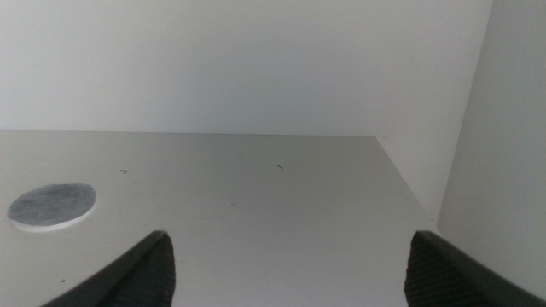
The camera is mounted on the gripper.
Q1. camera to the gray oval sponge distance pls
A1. 439mm

